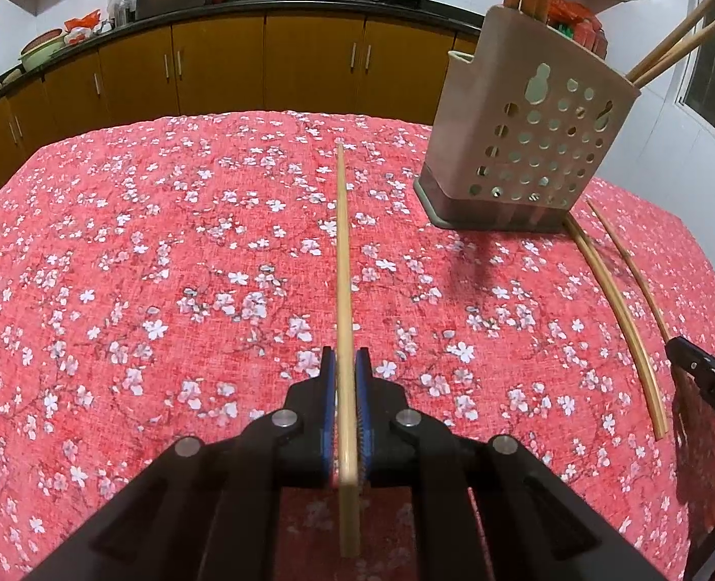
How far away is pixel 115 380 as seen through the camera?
10.6 centimetres

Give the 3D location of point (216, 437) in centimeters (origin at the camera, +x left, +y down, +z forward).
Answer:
(5.4, 5.8, 10.3)

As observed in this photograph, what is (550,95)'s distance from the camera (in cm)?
12.3

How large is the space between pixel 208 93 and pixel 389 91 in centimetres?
76.9

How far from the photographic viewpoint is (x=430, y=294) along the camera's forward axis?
0.16m

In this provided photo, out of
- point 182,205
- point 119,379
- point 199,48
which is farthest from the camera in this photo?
point 199,48

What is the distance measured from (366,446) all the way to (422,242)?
140 mm

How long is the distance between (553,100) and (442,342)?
14.9cm

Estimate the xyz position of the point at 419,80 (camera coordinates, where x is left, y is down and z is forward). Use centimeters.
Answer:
(-27.5, -88.4, 109.7)

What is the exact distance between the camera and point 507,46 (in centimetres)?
10.2

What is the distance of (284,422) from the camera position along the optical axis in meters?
0.07

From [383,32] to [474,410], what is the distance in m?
1.32

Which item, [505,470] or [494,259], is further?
[494,259]

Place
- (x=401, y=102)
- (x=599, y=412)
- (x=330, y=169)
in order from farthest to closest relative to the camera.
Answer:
(x=401, y=102) → (x=330, y=169) → (x=599, y=412)

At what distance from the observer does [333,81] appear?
1.07 metres

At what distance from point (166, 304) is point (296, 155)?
158mm

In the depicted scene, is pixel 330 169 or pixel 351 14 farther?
pixel 351 14

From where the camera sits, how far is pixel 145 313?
129 mm

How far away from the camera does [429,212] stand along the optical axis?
0.20m

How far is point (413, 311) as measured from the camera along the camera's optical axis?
15.5cm

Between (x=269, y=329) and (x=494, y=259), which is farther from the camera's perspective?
(x=494, y=259)

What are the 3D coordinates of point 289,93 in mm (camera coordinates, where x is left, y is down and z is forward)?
(272, -812, 1085)
